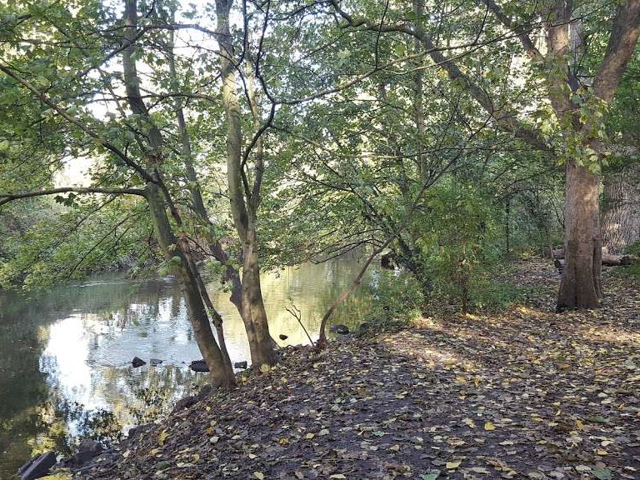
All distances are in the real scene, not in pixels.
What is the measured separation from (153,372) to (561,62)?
9.98 metres

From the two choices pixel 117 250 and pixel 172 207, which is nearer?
pixel 172 207

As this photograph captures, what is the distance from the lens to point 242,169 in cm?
681

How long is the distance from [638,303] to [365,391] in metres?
6.53

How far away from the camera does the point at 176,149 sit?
716 centimetres

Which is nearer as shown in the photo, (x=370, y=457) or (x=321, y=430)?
(x=370, y=457)

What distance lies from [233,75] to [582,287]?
7.15m

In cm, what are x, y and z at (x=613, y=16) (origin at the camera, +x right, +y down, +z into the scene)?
(601, -460, 1060)

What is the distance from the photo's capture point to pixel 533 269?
1565cm

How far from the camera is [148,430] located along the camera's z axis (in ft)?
23.8

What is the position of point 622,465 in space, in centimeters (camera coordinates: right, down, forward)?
(201, 150, 344)

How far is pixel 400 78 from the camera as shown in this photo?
375 inches

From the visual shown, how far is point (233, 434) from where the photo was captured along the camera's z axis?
5052 millimetres

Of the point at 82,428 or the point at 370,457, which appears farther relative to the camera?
the point at 82,428

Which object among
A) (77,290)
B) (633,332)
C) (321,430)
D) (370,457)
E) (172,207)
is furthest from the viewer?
(77,290)

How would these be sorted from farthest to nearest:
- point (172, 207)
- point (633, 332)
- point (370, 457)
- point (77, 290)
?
point (77, 290) → point (633, 332) → point (172, 207) → point (370, 457)

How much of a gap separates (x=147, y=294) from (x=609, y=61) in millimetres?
17668

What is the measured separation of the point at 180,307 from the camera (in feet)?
59.5

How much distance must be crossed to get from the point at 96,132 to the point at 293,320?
11.7 m

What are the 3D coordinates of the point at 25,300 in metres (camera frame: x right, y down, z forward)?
(-11.92, 2.45, 19.09)

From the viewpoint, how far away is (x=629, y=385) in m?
5.14

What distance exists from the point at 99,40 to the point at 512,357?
258 inches

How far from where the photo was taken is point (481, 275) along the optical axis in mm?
9247
